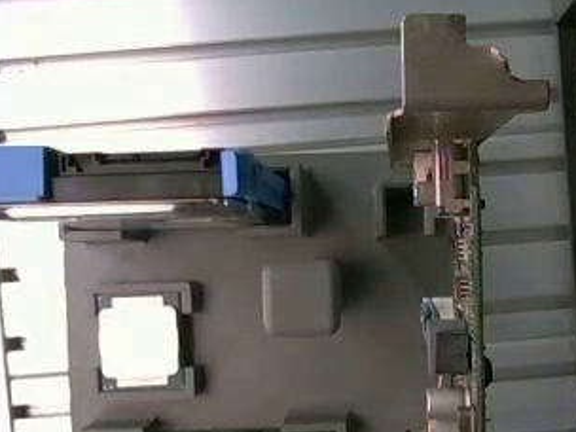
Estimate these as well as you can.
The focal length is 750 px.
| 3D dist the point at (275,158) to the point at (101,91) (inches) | 4.3 |
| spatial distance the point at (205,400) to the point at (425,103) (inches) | 13.1 |
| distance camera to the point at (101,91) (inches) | 18.1 |
